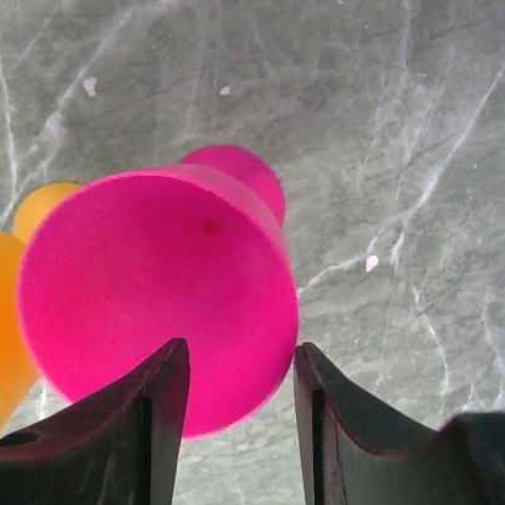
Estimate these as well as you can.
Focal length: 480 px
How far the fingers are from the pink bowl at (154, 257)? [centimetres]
5.6 cm.

